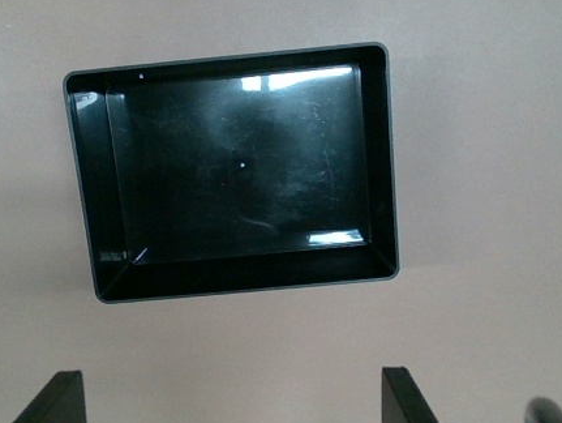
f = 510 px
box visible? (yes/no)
Yes

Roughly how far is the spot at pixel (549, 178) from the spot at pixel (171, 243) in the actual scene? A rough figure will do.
Roughly 465mm

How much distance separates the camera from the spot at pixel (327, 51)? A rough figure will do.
Roughly 499mm

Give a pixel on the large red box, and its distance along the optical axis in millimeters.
Not in view

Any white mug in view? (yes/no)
No

